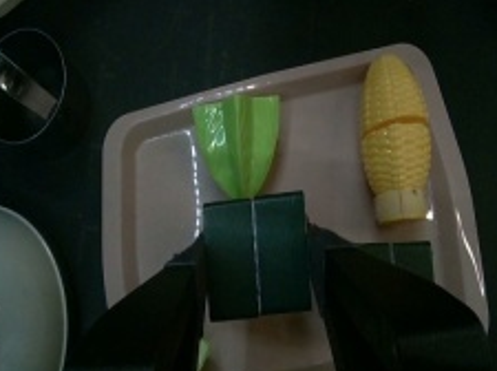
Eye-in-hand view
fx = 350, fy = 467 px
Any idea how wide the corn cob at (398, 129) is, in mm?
around 41 mm

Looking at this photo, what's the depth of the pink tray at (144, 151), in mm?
around 246 mm

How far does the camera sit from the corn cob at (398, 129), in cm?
around 21.0 cm

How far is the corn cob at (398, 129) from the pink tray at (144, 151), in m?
around 0.169 m

